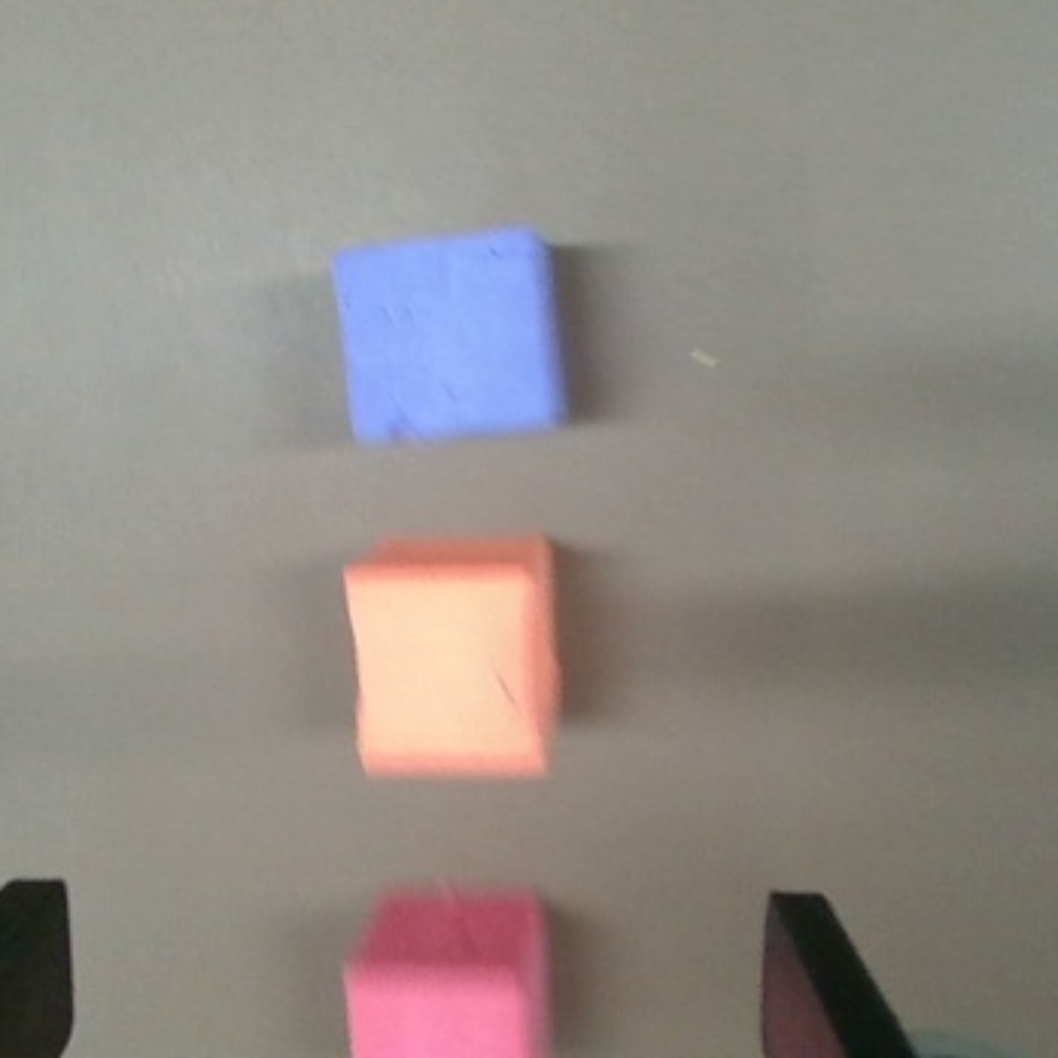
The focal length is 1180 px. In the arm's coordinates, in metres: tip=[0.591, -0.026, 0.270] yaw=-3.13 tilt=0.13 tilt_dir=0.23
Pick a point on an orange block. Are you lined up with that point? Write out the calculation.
Orange block: at (451, 655)
Where the gripper would land: (543, 628)
Offset right in the picture ~ -0.028 m
Offset up in the picture ~ -0.006 m
Picture right, in the arm's axes = (cos(yaw), sin(yaw)) = (cos(-3.13), sin(-3.13)) = (-1.000, -0.012)
Picture up, in the arm's axes = (-sin(yaw), cos(yaw)) = (0.012, -1.000)
Move = offset right * picture right + offset up * picture up = -0.028 * (-1.000, -0.012) + (-0.006) * (0.012, -1.000) = (0.028, 0.006) m
Target = tip + move = (0.591, -0.026) + (0.028, 0.006) = (0.619, -0.020) m
Length of the move = sqrt(0.028**2 + 0.006**2) = 0.029 m
Lined up (within 0.02 m)? 0.029 >= 0.02, so no
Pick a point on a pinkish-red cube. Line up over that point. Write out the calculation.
Pinkish-red cube: at (451, 1013)
Where the gripper would land: (543, 628)
Offset right in the picture ~ -0.033 m
Offset up in the picture ~ -0.130 m
Picture right, in the arm's axes = (cos(yaw), sin(yaw)) = (cos(-3.13), sin(-3.13)) = (-1.000, -0.012)
Picture up, in the arm's axes = (-sin(yaw), cos(yaw)) = (0.012, -1.000)
Move = offset right * picture right + offset up * picture up = -0.033 * (-1.000, -0.012) + (-0.130) * (0.012, -1.000) = (0.031, 0.130) m
Target = tip + move = (0.591, -0.026) + (0.031, 0.130) = (0.622, 0.104) m
Length of the move = sqrt(0.031**2 + 0.130**2) = 0.134 m
Lined up to begin with (within 0.02 m)? 0.134 >= 0.02, so no
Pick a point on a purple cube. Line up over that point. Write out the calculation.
Purple cube: at (451, 335)
Where the gripper would land: (543, 628)
Offset right in the picture ~ -0.025 m
Offset up in the picture ~ 0.092 m
Picture right, in the arm's axes = (cos(yaw), sin(yaw)) = (cos(-3.13), sin(-3.13)) = (-1.000, -0.012)
Picture up, in the arm's axes = (-sin(yaw), cos(yaw)) = (0.012, -1.000)
Move = offset right * picture right + offset up * picture up = -0.025 * (-1.000, -0.012) + 0.092 * (0.012, -1.000) = (0.026, -0.092) m
Target = tip + move = (0.591, -0.026) + (0.026, -0.092) = (0.617, -0.118) m
Length of the move = sqrt(0.026**2 + (-0.092)**2) = 0.096 m
Lined up to begin with (within 0.02 m)? 0.096 >= 0.02, so no
